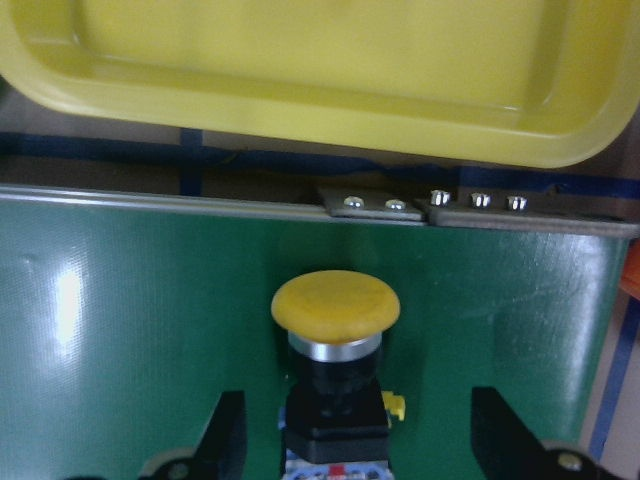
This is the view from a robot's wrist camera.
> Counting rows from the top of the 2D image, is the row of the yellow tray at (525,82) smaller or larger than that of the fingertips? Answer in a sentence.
The row number is smaller for the yellow tray at (525,82).
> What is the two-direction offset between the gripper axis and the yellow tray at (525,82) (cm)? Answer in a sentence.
Shift it 8.2 centimetres right and 12.4 centimetres up.
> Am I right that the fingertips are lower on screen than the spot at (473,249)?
Yes.
